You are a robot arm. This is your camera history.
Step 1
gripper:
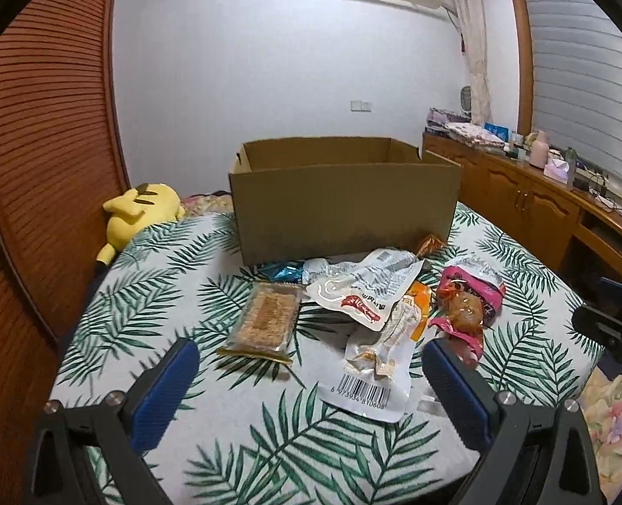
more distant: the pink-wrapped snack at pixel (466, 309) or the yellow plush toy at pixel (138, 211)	The yellow plush toy
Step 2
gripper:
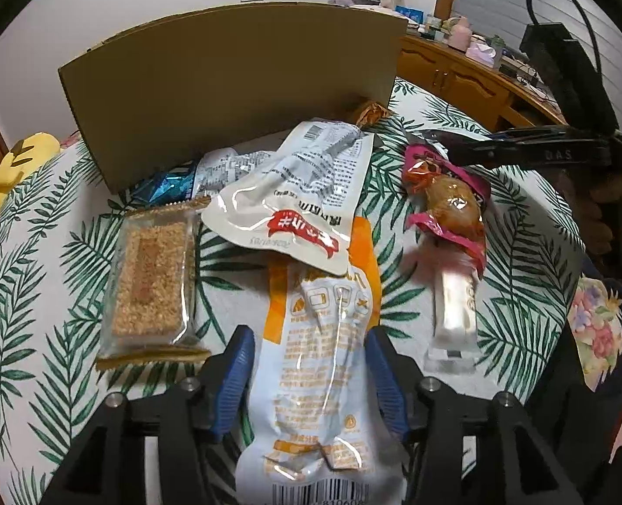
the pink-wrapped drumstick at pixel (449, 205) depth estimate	150 mm
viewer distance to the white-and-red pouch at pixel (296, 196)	145 mm
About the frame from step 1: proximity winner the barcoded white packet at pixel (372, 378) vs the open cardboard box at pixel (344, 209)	The barcoded white packet
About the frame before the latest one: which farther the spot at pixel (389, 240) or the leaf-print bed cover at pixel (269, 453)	The spot at pixel (389, 240)
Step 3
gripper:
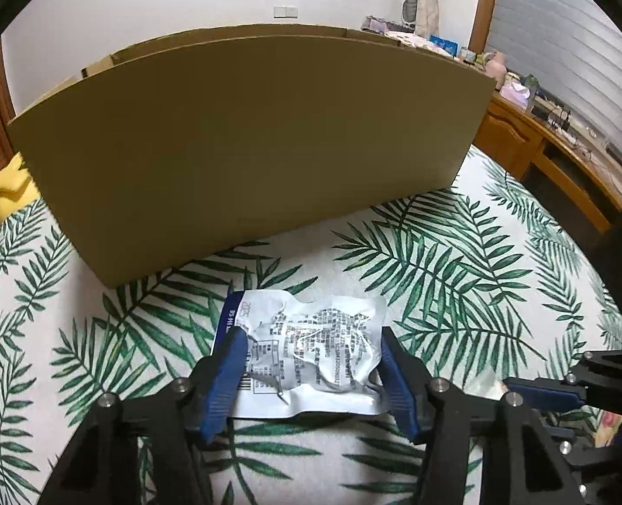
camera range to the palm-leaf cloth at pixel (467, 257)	180 mm
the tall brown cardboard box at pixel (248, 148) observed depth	116 mm
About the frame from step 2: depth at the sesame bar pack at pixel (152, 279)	118 mm
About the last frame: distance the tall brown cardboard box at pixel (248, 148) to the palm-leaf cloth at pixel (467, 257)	169 mm
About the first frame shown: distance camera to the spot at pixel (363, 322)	209 mm
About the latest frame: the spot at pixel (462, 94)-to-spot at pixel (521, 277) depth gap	34 mm
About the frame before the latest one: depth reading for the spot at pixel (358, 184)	169 mm
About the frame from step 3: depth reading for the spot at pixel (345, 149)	144 mm
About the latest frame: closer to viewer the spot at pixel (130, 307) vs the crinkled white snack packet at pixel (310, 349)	The crinkled white snack packet at pixel (310, 349)
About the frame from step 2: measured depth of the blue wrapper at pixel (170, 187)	155 mm
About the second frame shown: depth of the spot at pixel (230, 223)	126 mm
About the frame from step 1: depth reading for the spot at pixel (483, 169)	1439 mm
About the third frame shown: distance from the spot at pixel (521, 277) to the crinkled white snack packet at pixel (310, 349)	192 mm
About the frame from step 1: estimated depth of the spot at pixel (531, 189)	1062 mm
